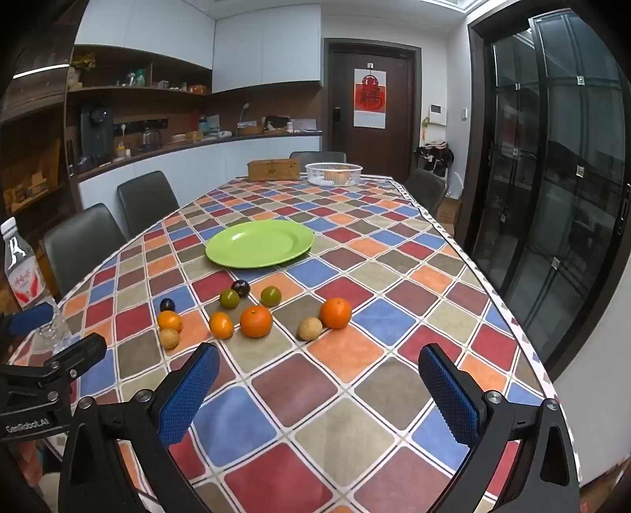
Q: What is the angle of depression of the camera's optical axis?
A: about 29 degrees
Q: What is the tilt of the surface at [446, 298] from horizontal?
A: about 0 degrees
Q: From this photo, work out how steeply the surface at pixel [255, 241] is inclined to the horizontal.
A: about 2 degrees
